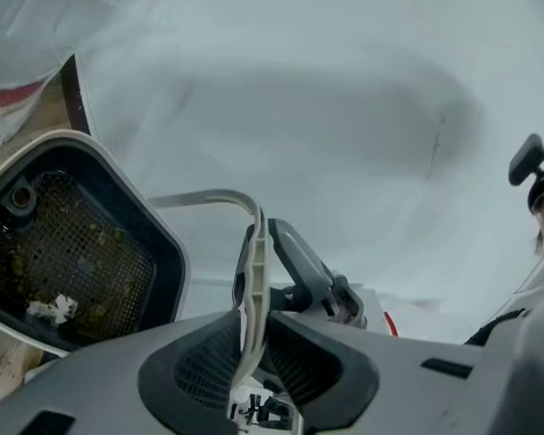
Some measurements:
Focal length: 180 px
Input: closest to cam between the surface at column 361, row 95 and the surface at column 338, row 298?
Output: The surface at column 338, row 298.
Input: What depth would a depth sensor at the camera report for the surface at column 318, row 301?
Output: ~172 millimeters.
Input: Distance of the surface at column 188, row 90 from the lens?
Output: ~269 millimeters.
